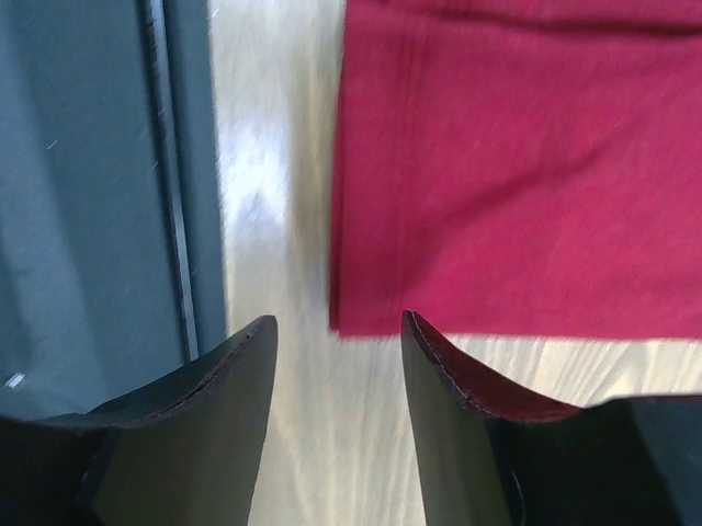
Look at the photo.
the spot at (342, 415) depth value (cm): 21.5
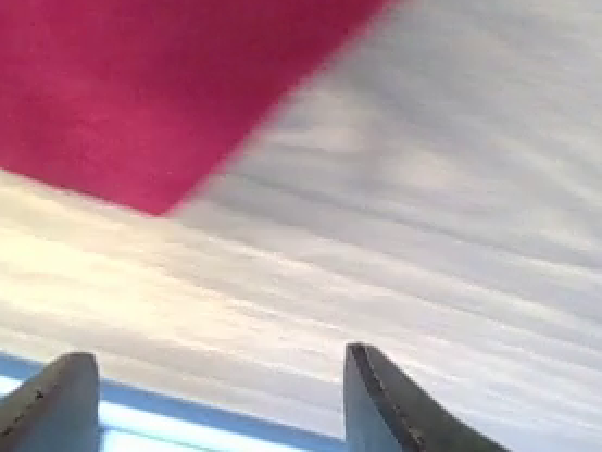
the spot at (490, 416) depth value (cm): 27.7
